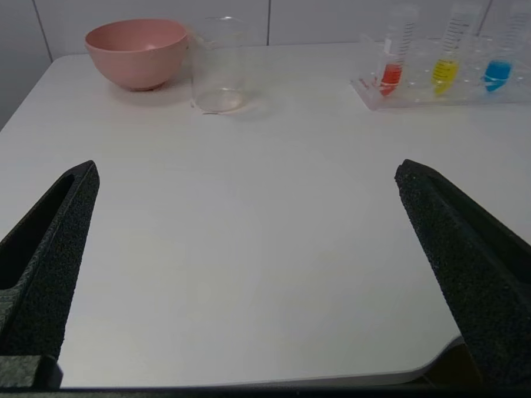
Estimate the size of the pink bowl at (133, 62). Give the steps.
Physical size ≈ 12.8 cm
Edge pixels: (90, 54), (184, 54)
Apparent size = 184 - 90 = 94 px
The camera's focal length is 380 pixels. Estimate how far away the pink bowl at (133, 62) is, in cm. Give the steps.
Distance from the camera = focal length * physical size / apparent size = 380 * 12.8 / 94 = 51.7 cm
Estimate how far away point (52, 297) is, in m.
0.084
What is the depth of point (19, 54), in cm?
69.4
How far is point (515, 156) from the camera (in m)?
0.412
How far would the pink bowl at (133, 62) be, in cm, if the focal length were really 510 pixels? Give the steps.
Distance from the camera = focal length * physical size / apparent size = 510 * 12.8 / 94 = 69.4 cm
